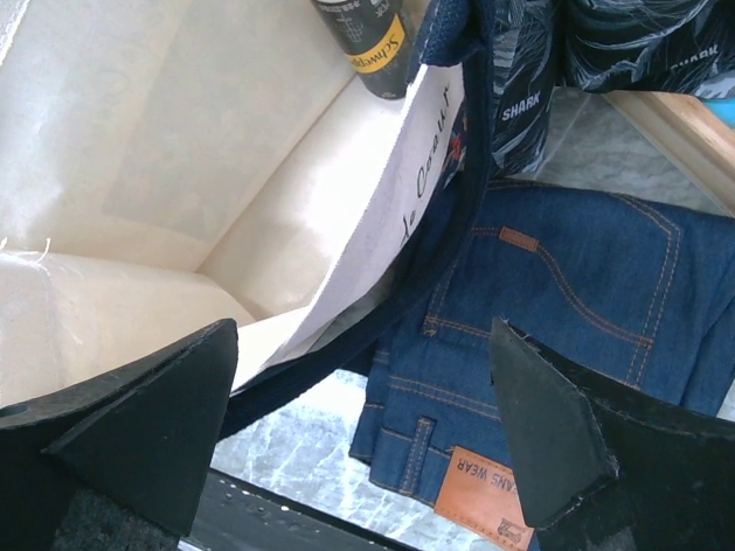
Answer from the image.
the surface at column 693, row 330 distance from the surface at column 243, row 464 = 37 cm.
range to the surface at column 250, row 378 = 18 cm.
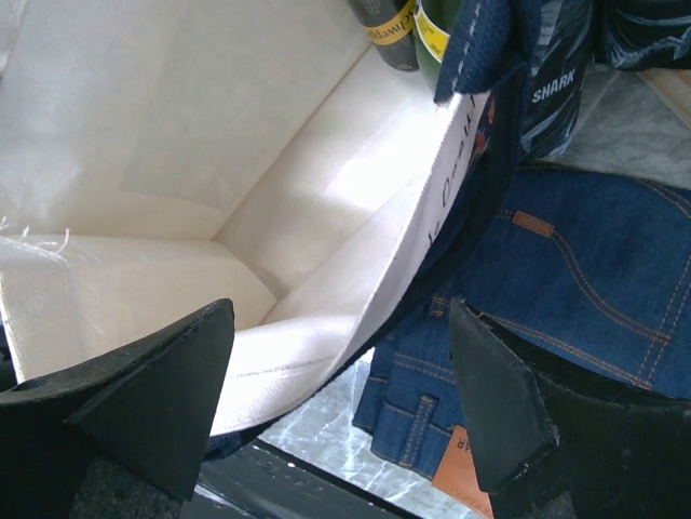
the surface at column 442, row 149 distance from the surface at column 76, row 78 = 20 cm.
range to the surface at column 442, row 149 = 13 cm.
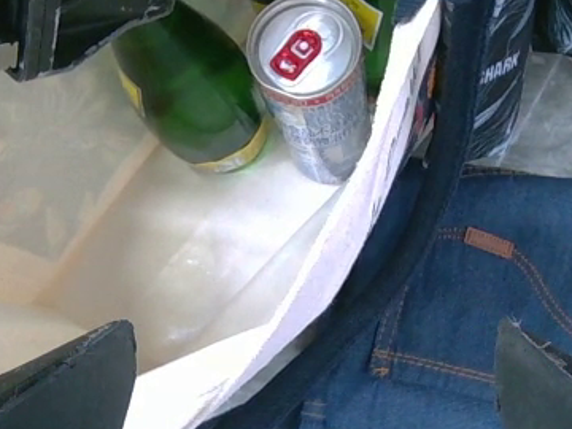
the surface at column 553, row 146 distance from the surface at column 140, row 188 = 27 cm.
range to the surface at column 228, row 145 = 37 cm.
